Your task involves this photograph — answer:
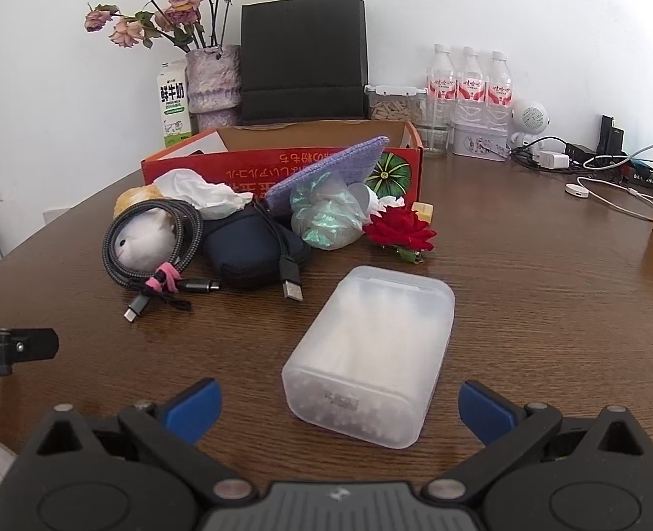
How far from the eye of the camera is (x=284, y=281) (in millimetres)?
237

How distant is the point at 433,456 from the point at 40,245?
53.4 cm

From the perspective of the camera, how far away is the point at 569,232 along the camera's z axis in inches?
13.66

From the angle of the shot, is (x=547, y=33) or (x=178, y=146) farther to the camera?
(x=547, y=33)

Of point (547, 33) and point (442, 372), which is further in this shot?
point (547, 33)

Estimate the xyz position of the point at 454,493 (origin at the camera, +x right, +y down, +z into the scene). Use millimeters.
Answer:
(22, 39, 51)

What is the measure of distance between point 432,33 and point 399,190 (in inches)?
20.91

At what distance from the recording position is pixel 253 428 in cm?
16.3

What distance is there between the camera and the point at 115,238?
0.912 ft

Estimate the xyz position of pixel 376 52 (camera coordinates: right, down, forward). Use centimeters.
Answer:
(10.4, -47.3, 70.0)

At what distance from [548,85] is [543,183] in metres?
0.341

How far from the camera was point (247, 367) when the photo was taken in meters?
0.200

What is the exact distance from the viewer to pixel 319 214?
0.940 feet

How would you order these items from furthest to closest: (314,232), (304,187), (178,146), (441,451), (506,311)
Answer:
(178,146), (314,232), (304,187), (506,311), (441,451)

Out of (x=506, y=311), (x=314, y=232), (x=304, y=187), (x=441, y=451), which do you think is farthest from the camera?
(x=314, y=232)

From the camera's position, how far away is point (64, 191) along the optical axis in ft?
3.447

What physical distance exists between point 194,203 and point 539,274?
11.80 inches

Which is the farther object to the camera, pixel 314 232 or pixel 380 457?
pixel 314 232

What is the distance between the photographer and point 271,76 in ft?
2.203

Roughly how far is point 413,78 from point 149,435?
0.819m

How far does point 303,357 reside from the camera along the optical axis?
0.154 m

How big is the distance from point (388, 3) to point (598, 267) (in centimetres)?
68.8

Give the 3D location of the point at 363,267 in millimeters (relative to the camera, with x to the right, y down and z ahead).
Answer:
(22, 1, 213)
